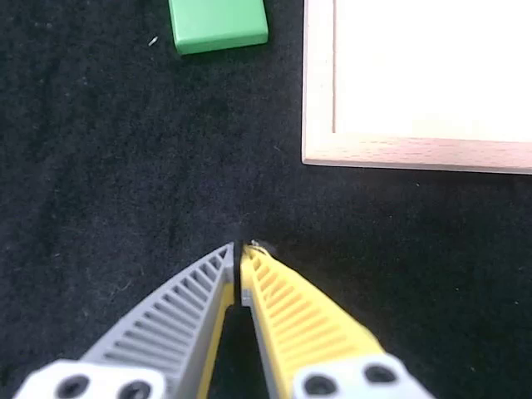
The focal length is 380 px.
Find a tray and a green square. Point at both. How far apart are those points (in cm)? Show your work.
Tray: pixel (400, 152), depth ~ 13.7 cm
Green square: pixel (218, 23), depth ~ 14.0 cm
Offset in the image plane ~ 8.2 cm
Depth offset = 14.0 - 13.7 = 0.3 cm
Straight-line distance = sqrt(offset in the image plane**2 + depth offset**2) = sqrt(8.2**2 + 0.3**2) = 8.2 cm
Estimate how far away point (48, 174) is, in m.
0.140
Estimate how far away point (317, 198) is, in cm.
14.1
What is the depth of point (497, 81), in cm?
14.5
